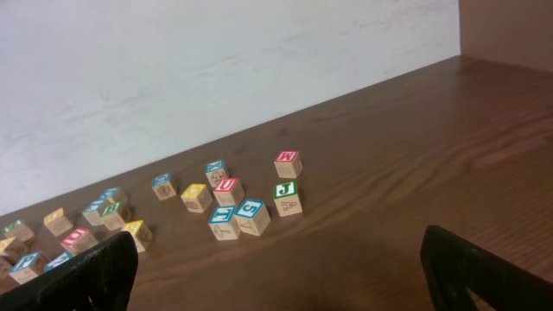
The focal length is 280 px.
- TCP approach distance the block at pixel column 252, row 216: 19.7 centimetres.
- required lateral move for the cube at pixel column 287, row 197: Right.
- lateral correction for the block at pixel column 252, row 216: Left.
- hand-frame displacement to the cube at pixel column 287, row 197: 1.5 centimetres right, 11.9 centimetres down, 21.8 centimetres forward.
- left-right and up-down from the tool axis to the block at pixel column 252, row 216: 2.6 centimetres left, 13.1 centimetres down.
